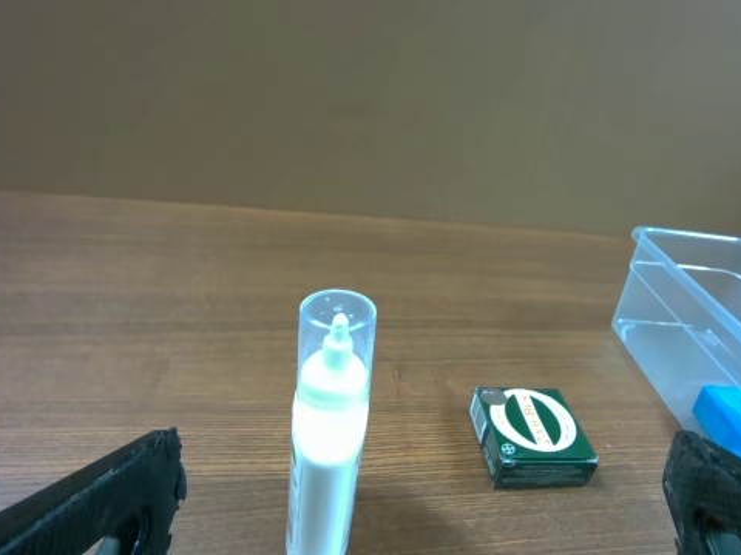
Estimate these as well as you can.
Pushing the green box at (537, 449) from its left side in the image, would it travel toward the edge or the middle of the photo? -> The edge.
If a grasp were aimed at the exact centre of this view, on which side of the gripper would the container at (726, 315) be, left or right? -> Right.
